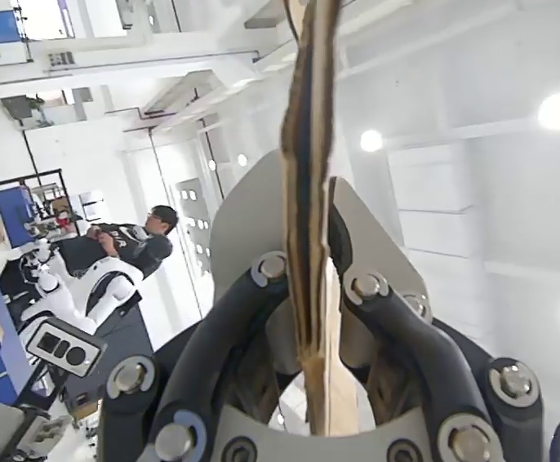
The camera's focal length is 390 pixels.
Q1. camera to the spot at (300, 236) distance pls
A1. 0.08 m.

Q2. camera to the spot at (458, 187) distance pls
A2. 4.90 m.

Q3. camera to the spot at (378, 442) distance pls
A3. 0.06 m.

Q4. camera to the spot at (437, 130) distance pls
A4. 5.00 m.

